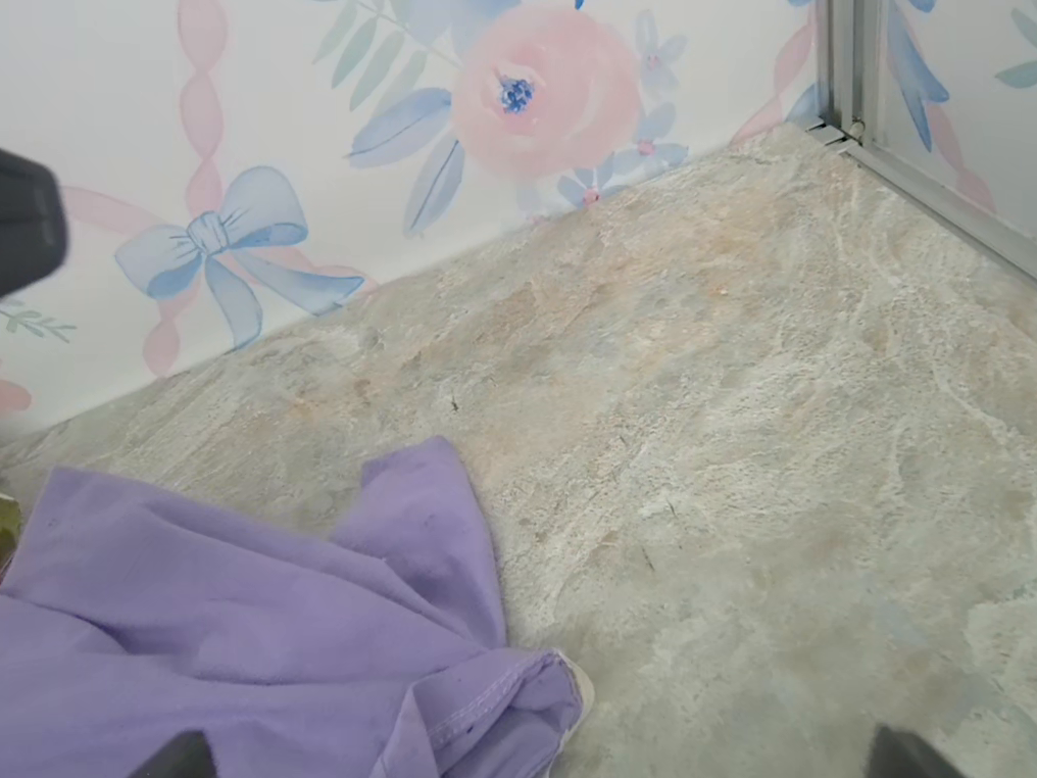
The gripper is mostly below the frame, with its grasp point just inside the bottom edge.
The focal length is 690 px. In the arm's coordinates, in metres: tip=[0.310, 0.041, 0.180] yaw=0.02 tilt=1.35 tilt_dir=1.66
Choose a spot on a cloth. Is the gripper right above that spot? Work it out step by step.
Cloth: pixel (212, 615)
Going straight down, the gripper lands: below the picture
Gap right in the picture: about -0.178 m
Gap up in the picture: about 0.125 m
Picture right, in the arm's axes = (cos(yaw), sin(yaw)) = (cos(0.02), sin(0.02)) = (1.000, 0.020)
Picture up, in the arm's axes = (-sin(yaw), cos(yaw)) = (-0.020, 1.000)
Move = gap right * picture right + gap up * picture up = -0.178 * (1.000, 0.020) + 0.125 * (-0.020, 1.000) = (-0.180, 0.121) m
Target = tip + move = (0.310, 0.041) + (-0.180, 0.121) = (0.130, 0.162) m
Distance to move = sqrt((-0.180)^2 + 0.121^2) = 0.217 m
Lined up (within 0.02 m)? 0.217 >= 0.02, so no
